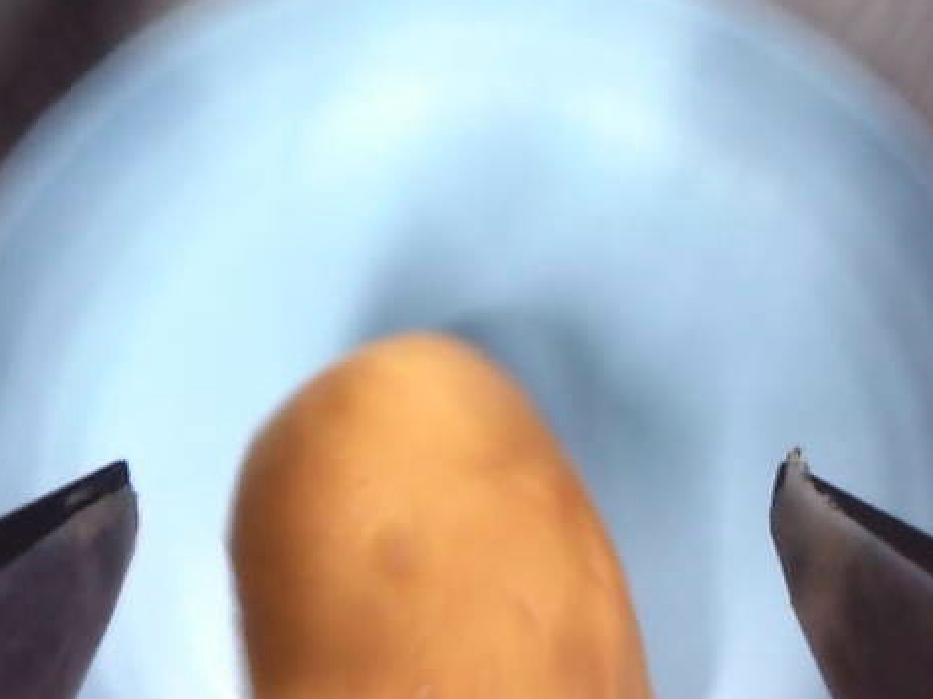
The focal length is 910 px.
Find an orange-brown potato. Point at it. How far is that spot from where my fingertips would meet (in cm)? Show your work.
Where the fingertips would meet: at (457, 486), depth ≈ 13.4 cm
Orange-brown potato: at (431, 580), depth ≈ 12.6 cm
Ahead = object depth − fingertip depth = 12.6 − 13.4 = -0.8 cm
Right of the fingertips ≈ -0.4 cm
Down from the fingertips ≈ 1.2 cm
Straight-line distance = √(ahead² + right² + down²) = √((-0.8)² + (-0.4)² + 1.2²) = 1.5 cm
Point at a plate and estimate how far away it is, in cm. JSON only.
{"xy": [566, 152], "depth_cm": 18.8}
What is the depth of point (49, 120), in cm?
20.4
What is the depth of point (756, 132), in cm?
17.7
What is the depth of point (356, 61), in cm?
18.4
